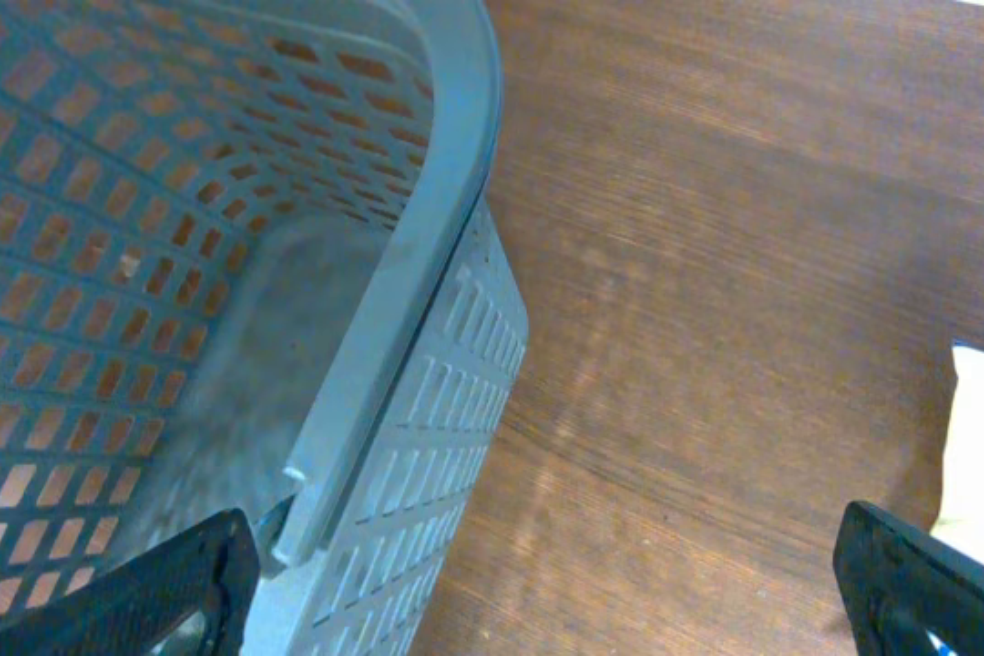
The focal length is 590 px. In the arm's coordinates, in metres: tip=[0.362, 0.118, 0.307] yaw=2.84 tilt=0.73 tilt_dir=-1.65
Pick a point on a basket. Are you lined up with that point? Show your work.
Basket: at (246, 319)
Going straight down, the gripper lands at: (638, 494)
Error right in the picture ≈ -0.284 m
Error up in the picture ≈ 0.123 m
Picture right, in the arm's axes = (cos(yaw), sin(yaw)) = (cos(2.84), sin(2.84)) = (-0.955, 0.297)
Picture up, in the arm's axes = (-sin(yaw), cos(yaw)) = (-0.297, -0.955)
Move = error right × picture right + error up × picture up = -0.284 × (-0.955, 0.297) + 0.123 × (-0.297, -0.955) = (0.235, -0.202) m
Target = tip + move = (0.362, 0.118) + (0.235, -0.202) = (0.597, -0.084) m
Length of the move = √(0.235² + (-0.202)²) = 0.310 m
Lined up (within 0.02 m)? 0.310 ≥ 0.02, so no
